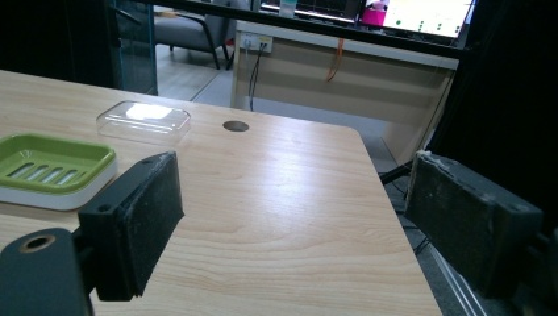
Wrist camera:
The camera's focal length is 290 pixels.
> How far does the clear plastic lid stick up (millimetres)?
I'd say 35 mm.
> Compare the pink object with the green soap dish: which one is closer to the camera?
The nearer one is the green soap dish.
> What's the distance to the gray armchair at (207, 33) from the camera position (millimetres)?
2772 mm or so.
